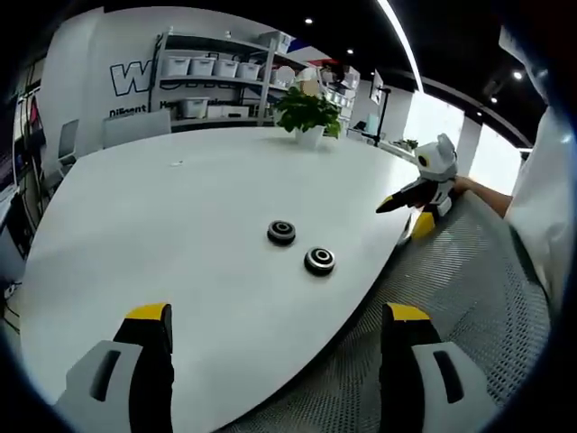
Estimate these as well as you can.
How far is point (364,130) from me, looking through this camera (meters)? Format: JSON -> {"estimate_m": 1.93}
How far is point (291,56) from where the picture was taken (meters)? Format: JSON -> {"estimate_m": 2.71}
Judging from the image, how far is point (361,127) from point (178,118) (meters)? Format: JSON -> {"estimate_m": 2.32}
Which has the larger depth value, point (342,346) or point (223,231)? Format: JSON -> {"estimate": "point (223,231)"}
